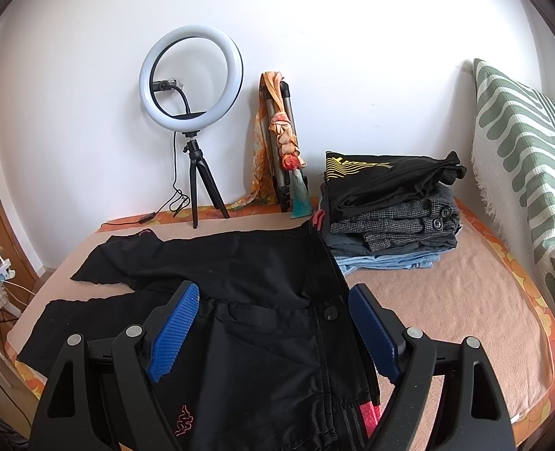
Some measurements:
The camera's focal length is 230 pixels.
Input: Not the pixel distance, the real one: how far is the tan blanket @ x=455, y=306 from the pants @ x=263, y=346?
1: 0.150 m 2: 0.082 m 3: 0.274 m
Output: 3
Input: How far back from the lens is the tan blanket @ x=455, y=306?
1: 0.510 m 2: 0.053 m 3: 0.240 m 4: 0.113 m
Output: 3
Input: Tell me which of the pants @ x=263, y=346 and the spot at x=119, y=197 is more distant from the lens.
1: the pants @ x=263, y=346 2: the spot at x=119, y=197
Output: 2
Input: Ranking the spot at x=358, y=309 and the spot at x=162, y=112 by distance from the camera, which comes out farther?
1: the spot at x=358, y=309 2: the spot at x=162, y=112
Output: 2
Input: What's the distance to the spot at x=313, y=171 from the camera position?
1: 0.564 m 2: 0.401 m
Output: 1
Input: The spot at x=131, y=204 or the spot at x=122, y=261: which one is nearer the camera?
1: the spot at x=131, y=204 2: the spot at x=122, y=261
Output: 2
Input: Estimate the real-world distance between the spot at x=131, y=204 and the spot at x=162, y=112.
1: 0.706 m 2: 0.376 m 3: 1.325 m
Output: 2
